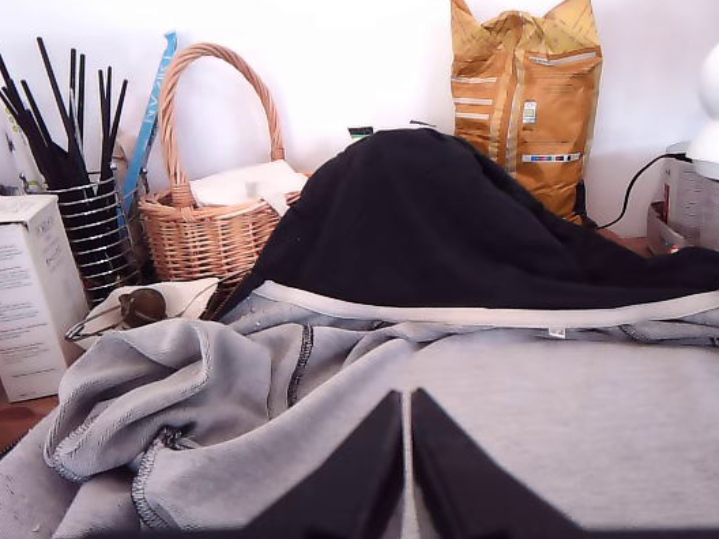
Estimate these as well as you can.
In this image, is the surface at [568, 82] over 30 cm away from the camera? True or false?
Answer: true
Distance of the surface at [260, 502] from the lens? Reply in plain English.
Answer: About 36.6 cm.
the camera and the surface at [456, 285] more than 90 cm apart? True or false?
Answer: false
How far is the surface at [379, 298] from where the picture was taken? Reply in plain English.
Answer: 52.7 cm, roughly.
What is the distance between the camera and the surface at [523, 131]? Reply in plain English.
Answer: Approximately 62.5 cm.
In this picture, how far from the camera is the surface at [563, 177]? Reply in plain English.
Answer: About 64.4 cm.
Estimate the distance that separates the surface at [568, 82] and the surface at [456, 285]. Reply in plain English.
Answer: It's about 25.1 cm.
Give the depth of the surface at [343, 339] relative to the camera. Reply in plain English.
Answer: Estimated at 50.6 cm.
